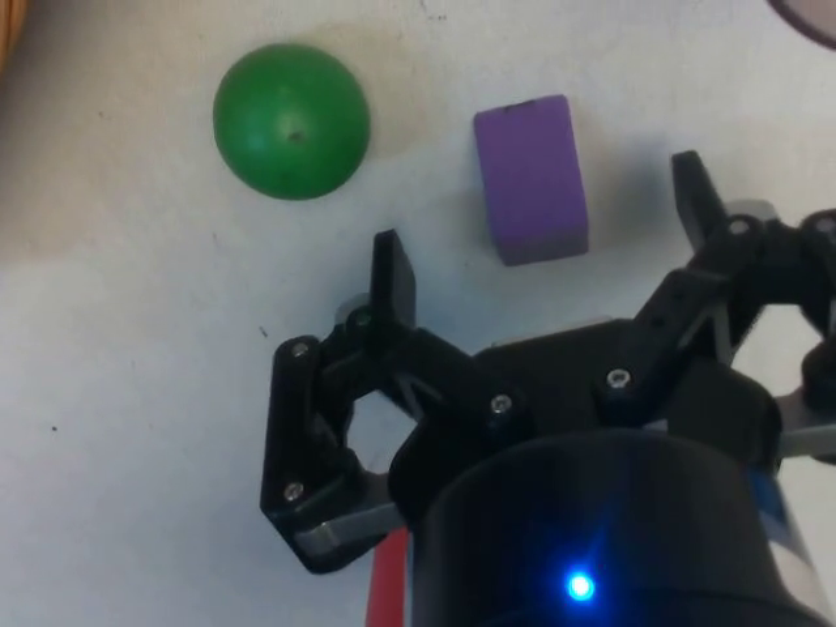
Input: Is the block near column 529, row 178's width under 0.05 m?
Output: yes
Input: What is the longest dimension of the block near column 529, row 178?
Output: 0.051 m
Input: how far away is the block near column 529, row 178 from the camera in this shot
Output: 0.237 m
